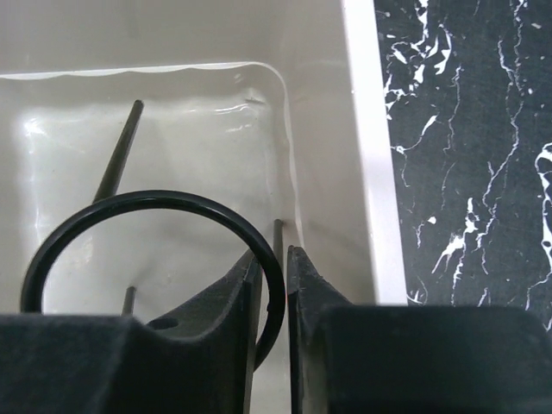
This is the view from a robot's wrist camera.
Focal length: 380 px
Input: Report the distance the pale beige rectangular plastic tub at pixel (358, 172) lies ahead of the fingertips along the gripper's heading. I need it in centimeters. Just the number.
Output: 0.9
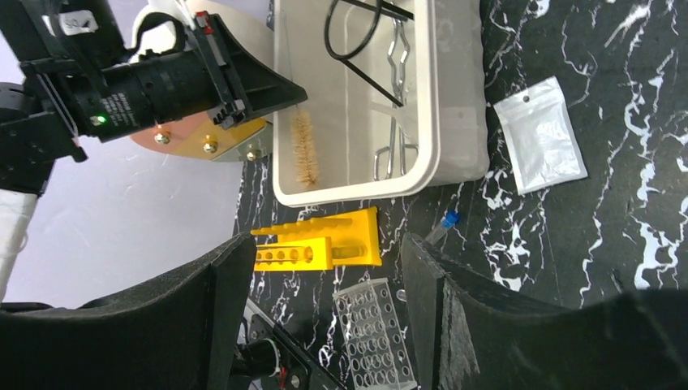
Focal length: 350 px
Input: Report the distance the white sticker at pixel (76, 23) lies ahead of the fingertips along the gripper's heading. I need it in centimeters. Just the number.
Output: 17.1
